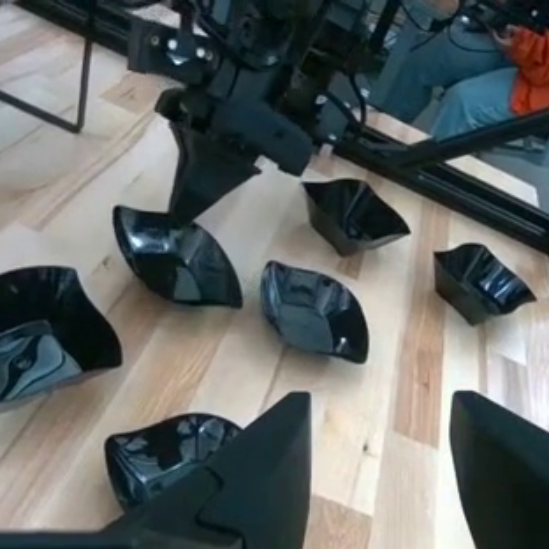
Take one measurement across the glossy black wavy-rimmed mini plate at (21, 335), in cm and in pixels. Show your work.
Actual span: about 7.5 cm
Opposite edges: (8, 272), (30, 394)
Span in pixels = sqrt((30 - 8)^2 + (394 - 272)^2) = 124 px
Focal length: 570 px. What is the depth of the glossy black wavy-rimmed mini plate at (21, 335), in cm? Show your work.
Distance = focal length * actual span / span in pixels = 570 * 7.5 / 124 = 34.5 cm
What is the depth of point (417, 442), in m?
0.420
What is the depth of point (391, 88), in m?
2.096
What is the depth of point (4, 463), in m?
0.298
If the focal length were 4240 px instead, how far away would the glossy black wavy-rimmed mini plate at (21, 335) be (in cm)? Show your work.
Distance = focal length * actual span / span in pixels = 4240 * 7.5 / 124 = 256.5 cm
